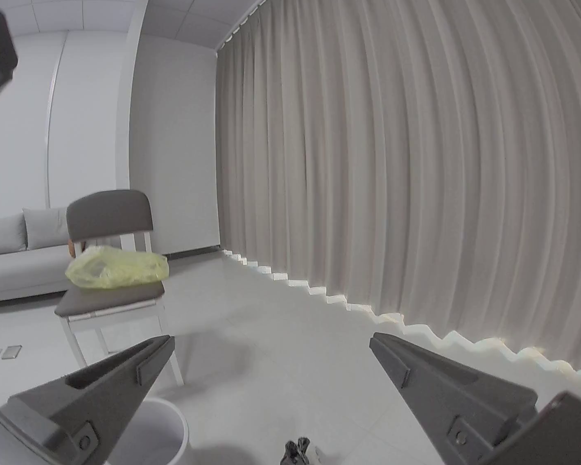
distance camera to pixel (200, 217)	2.6 m.
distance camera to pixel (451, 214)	0.9 m.
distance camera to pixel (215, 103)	2.5 m.
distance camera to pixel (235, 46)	2.0 m.
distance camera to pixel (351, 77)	1.1 m.
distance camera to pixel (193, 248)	2.5 m.
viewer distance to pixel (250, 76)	1.9 m.
